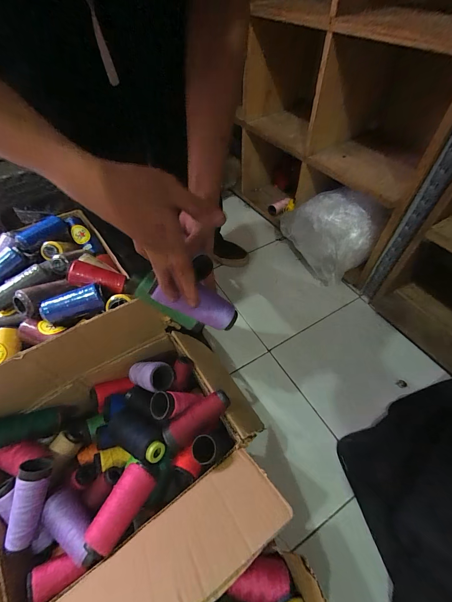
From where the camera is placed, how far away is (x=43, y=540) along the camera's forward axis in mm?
424

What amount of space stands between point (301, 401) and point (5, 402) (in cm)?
66.2

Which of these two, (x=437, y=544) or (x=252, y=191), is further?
(x=252, y=191)

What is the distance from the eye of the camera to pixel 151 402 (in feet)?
1.556

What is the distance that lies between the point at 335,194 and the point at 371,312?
0.416m

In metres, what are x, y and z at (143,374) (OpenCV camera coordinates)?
(-0.151, 0.135, 0.504)

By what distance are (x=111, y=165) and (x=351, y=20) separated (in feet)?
2.369

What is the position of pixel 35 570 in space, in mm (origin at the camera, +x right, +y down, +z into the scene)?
(-262, 372, 378)

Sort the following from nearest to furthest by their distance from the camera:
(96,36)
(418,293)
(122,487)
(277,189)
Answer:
(96,36)
(122,487)
(418,293)
(277,189)

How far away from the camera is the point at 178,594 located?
291 mm

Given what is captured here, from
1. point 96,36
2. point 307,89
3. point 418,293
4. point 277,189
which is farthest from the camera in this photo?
point 277,189

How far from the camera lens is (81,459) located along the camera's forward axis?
50.0 cm

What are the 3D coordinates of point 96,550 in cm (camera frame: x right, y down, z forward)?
(-17.3, 33.2, 36.5)

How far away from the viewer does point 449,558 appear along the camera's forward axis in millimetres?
473

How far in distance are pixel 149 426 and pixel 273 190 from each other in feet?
3.830

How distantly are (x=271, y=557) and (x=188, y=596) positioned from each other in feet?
0.519

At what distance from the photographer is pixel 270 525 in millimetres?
322

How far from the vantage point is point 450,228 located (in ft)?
2.123

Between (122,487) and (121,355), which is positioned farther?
(121,355)

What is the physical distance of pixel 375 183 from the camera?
80.5 centimetres

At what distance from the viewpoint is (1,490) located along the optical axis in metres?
0.423

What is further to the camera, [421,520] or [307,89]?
[307,89]

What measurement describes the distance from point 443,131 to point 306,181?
42.3cm
